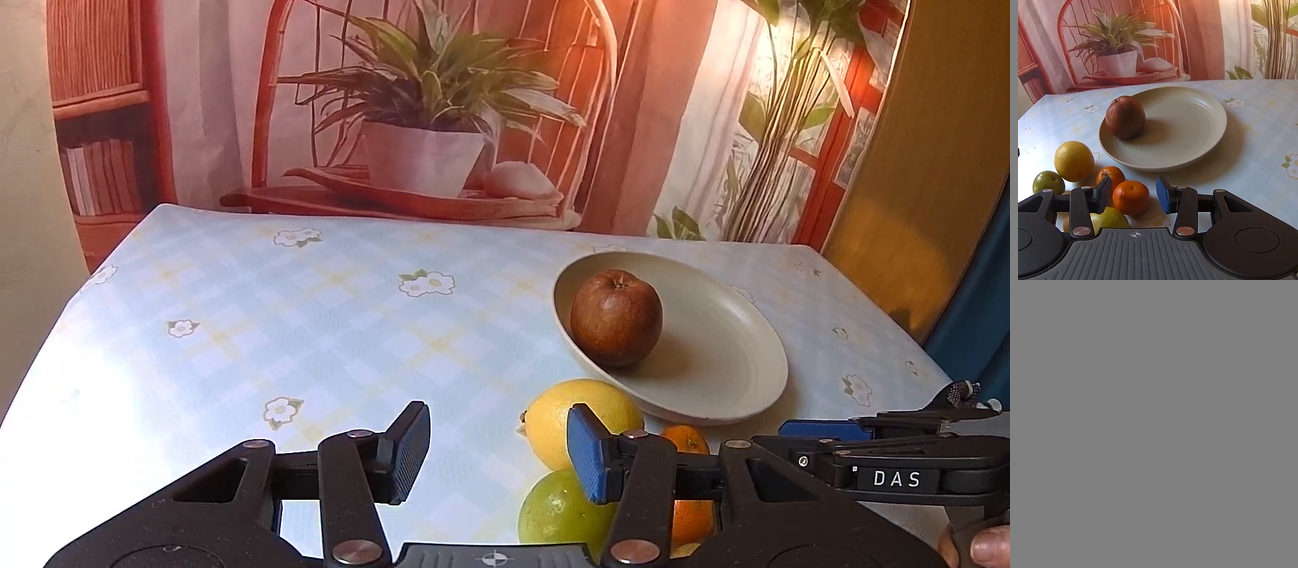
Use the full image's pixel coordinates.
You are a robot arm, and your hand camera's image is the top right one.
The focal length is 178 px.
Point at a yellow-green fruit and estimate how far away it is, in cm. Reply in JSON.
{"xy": [1109, 218], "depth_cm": 13.8}
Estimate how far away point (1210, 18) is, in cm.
35.7
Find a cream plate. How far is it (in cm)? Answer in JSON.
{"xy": [1177, 138], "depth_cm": 25.2}
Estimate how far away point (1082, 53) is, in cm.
53.2
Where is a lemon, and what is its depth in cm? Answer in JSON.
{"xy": [1074, 161], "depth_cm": 21.1}
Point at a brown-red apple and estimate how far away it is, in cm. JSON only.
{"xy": [1125, 116], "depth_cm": 24.9}
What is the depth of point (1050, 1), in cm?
40.0
